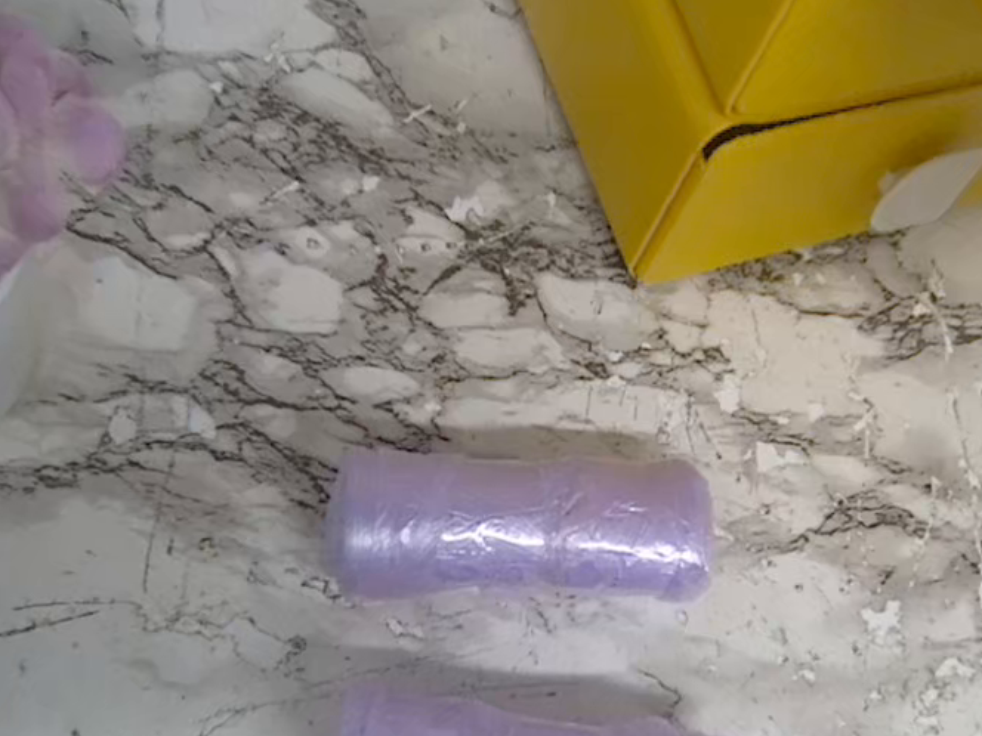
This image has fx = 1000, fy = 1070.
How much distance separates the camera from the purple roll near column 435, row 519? The camera is 9.8 in from the purple roll near column 435, row 519.
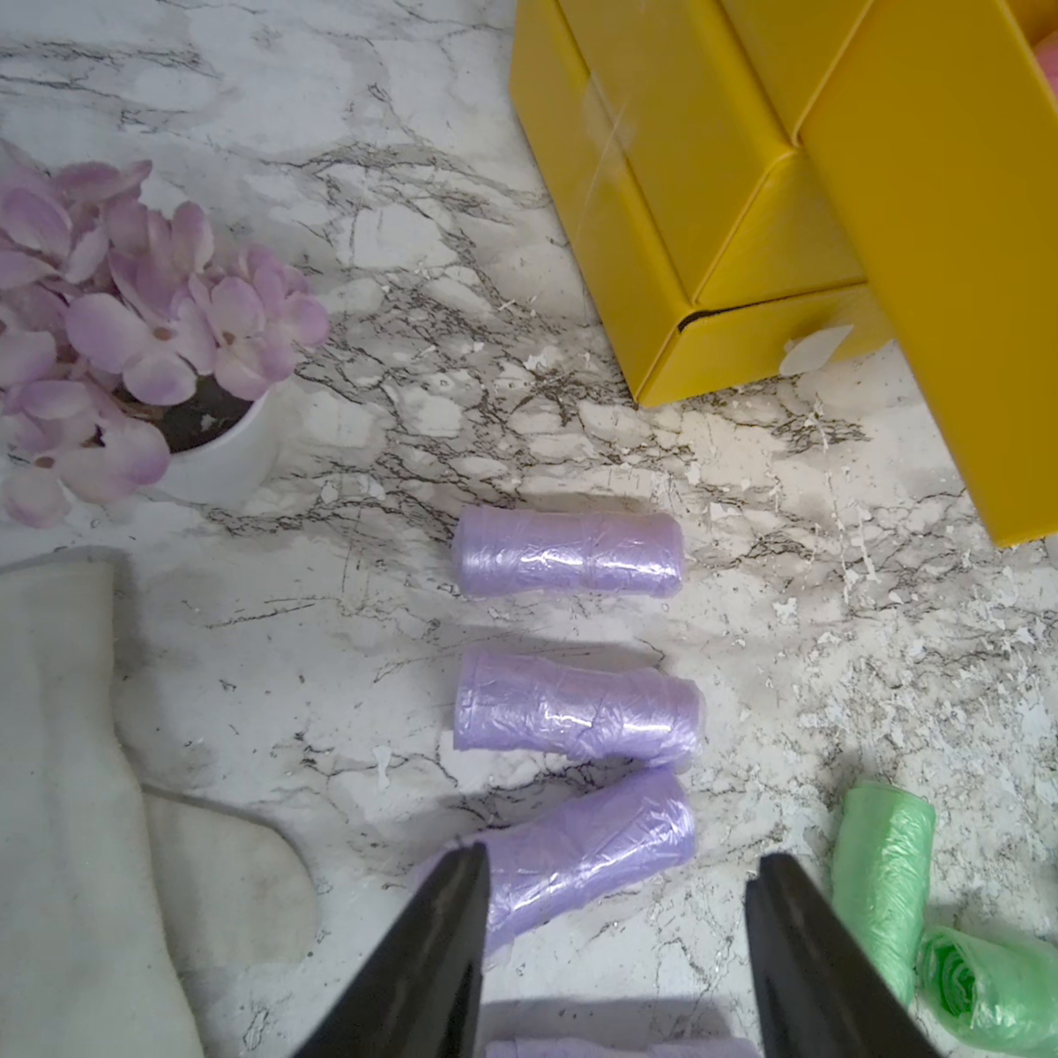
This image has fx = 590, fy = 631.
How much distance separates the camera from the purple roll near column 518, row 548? The camera is 9.7 in from the purple roll near column 518, row 548.
